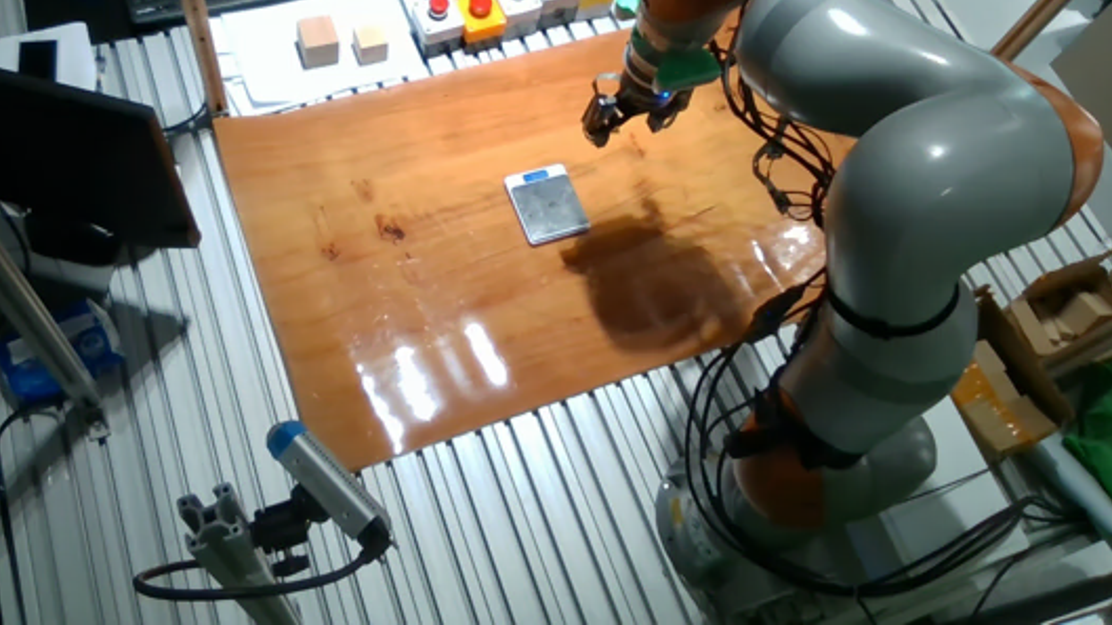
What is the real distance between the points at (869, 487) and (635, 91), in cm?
54.0
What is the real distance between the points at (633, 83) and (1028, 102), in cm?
53.2
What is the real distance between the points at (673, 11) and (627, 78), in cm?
17.9
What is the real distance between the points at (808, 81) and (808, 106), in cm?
2.5
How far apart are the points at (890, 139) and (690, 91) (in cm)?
55.9
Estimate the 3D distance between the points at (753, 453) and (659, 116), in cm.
53.5
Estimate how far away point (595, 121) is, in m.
1.254
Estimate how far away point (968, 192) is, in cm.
69.4
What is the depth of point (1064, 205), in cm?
72.1
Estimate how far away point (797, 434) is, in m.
0.926
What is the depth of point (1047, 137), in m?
0.708
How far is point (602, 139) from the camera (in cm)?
130.9
